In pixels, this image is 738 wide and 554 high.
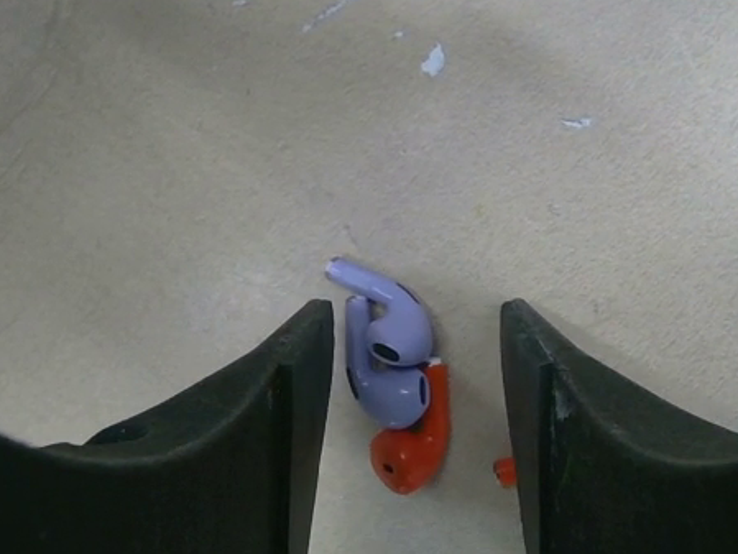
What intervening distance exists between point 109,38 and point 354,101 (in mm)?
72

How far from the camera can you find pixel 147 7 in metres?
0.172

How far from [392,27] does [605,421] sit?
0.111 meters

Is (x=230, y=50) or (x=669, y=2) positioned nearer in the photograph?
(x=669, y=2)

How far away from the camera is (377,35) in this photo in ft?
0.507

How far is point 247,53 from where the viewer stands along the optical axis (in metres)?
0.165

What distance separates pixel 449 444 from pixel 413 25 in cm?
10.2

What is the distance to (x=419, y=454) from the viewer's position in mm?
153

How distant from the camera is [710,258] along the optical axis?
13.7 cm

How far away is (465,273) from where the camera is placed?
0.154m

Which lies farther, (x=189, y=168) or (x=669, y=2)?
(x=189, y=168)

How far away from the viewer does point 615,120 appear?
0.141 m

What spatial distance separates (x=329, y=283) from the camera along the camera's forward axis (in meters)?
0.164

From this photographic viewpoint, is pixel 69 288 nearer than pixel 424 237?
No

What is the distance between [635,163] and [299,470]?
9.7cm

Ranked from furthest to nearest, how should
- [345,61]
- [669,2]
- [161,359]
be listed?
[161,359] > [345,61] > [669,2]

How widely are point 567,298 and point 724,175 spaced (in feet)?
0.144

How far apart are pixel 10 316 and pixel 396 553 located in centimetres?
12.7

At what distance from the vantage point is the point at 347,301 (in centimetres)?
16.0

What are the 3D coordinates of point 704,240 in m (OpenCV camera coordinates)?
(0.075, -0.008, 0.137)

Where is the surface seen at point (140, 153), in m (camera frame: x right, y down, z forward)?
(-0.061, -0.033, 0.176)

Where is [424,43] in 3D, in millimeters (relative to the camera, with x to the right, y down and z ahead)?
(13, -56, 151)

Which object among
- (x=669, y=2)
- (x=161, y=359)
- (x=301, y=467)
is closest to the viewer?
(x=301, y=467)
